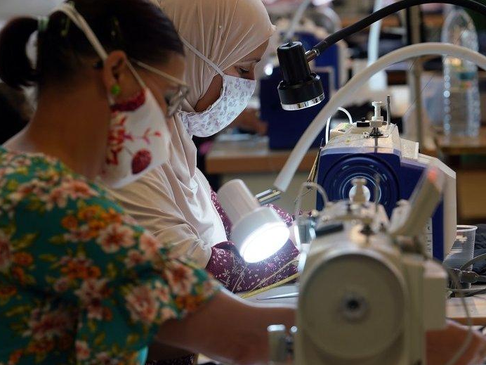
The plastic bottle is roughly 0.3 ft across.
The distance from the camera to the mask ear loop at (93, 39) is 5.7 ft.
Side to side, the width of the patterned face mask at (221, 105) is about 0.5 ft.
